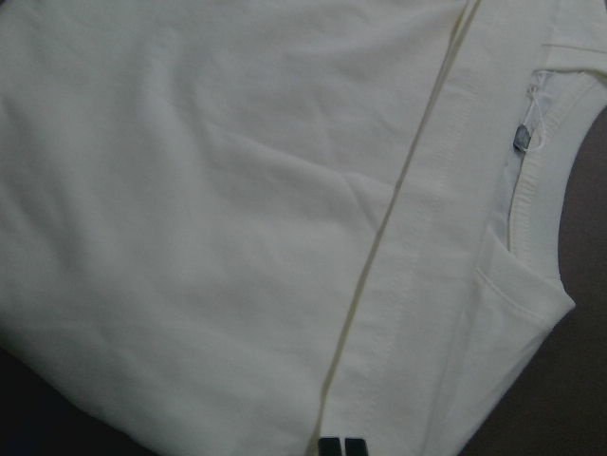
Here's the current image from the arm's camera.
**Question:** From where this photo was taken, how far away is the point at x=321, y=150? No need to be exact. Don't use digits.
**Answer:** Twenty-three centimetres.

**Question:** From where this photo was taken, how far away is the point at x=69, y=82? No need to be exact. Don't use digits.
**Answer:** Twenty-two centimetres.

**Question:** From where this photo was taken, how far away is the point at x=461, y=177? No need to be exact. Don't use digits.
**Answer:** Twenty-four centimetres.

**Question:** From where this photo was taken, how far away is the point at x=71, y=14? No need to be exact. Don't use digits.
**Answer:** Twenty-four centimetres.

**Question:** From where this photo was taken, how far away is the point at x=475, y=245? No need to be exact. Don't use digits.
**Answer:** Twenty-two centimetres.

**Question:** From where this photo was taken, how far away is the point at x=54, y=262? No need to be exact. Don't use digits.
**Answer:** Nineteen centimetres.

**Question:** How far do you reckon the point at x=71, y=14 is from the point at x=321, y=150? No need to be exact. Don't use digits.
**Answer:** Fifteen centimetres.

